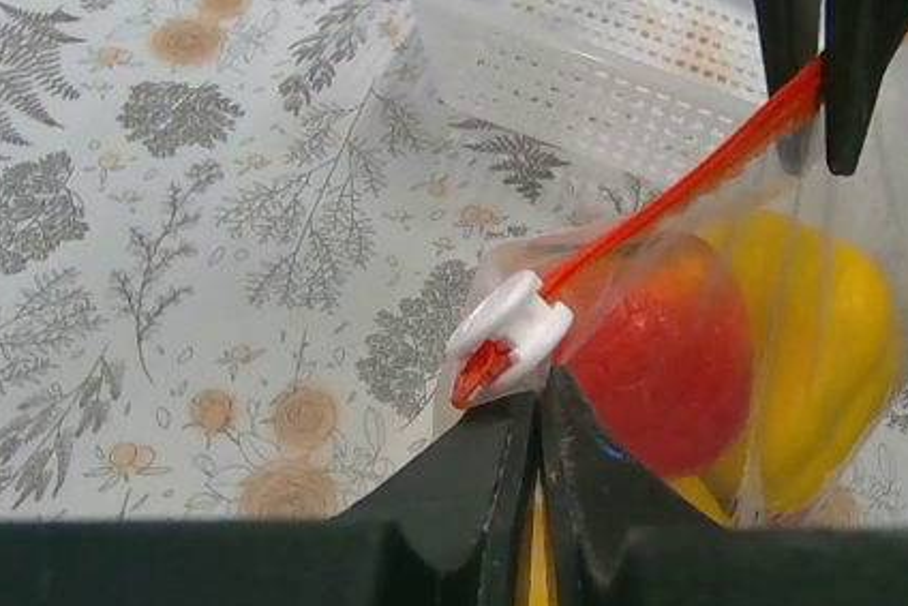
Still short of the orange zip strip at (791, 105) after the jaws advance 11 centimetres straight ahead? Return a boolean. False
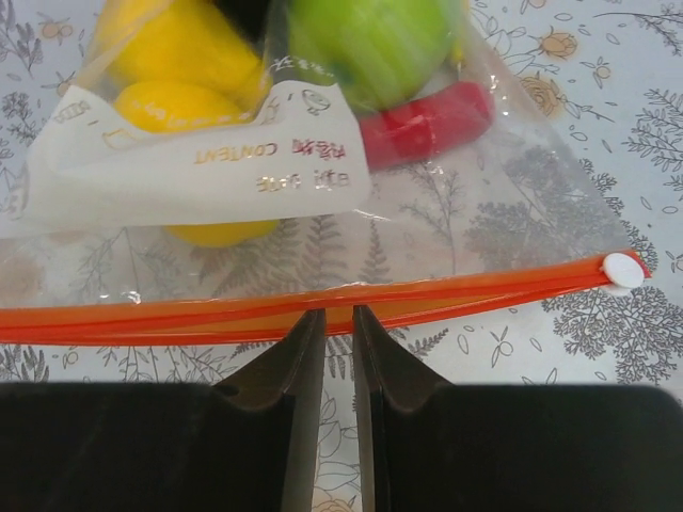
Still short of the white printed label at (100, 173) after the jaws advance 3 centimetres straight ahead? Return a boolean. False
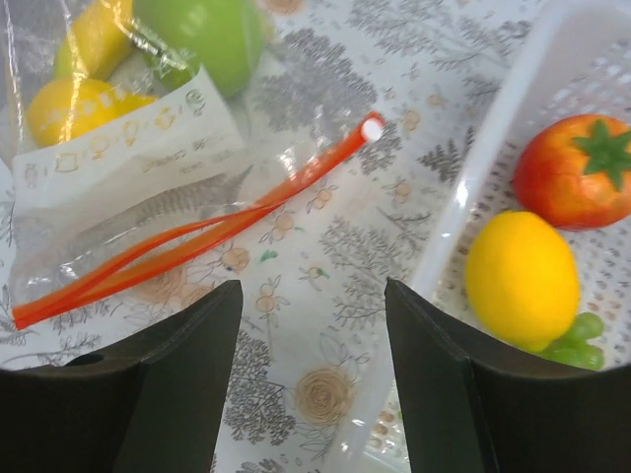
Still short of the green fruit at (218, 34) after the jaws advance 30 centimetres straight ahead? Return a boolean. False
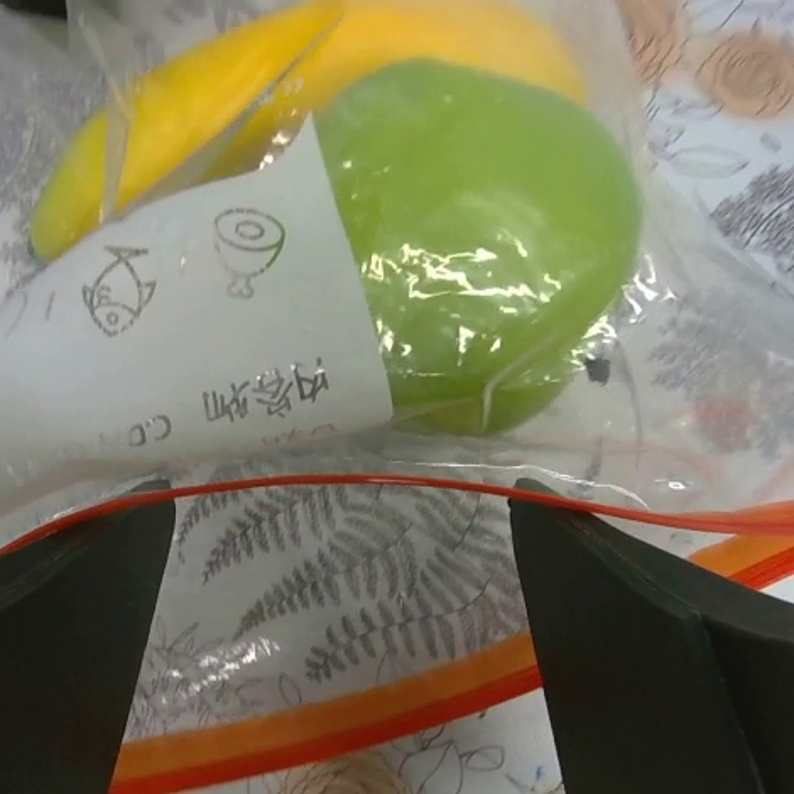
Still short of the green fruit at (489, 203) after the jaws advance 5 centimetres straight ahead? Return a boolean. False
